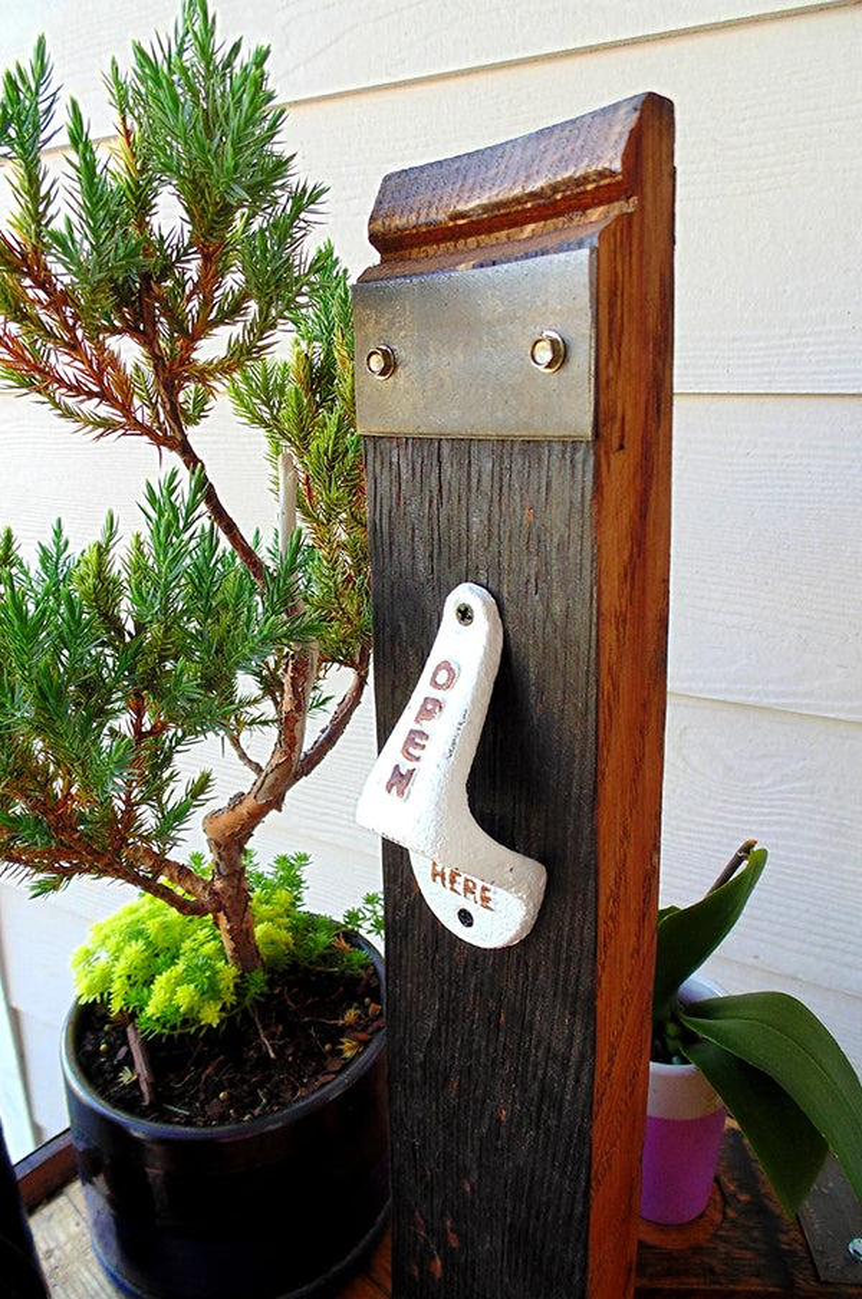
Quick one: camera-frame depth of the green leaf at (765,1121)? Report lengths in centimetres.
51.8

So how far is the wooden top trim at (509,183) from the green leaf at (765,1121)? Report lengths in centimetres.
33.9

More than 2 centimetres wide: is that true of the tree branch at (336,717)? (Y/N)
N.

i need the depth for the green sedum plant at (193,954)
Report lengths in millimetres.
608

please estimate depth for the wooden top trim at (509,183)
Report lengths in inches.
16.0

